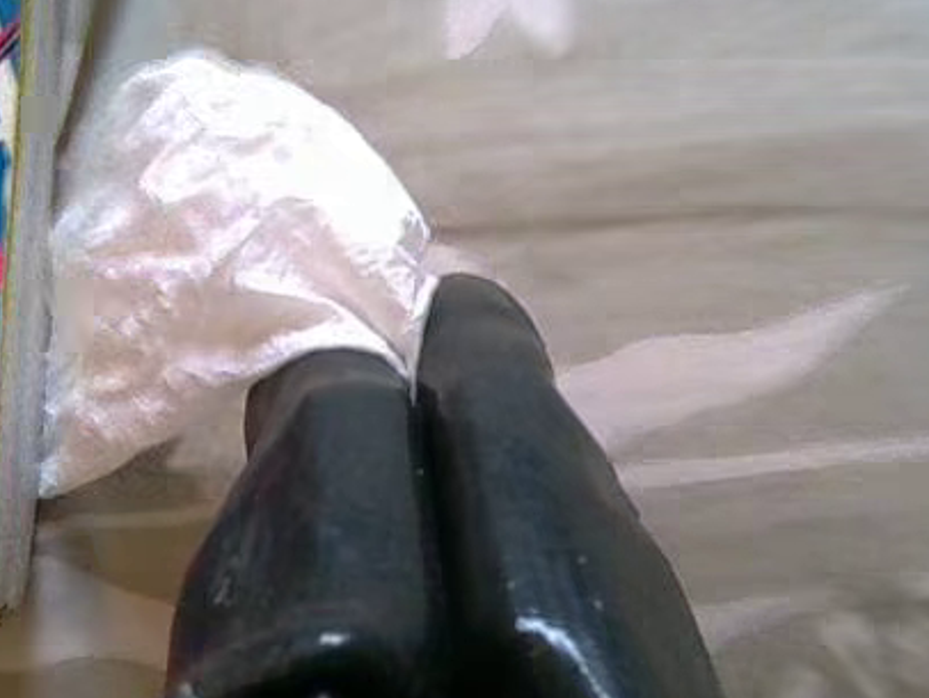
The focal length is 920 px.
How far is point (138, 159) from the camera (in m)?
0.108
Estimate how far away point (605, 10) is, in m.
0.128
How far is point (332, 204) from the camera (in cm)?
10.4
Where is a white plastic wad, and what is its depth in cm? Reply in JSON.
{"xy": [218, 234], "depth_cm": 10.0}
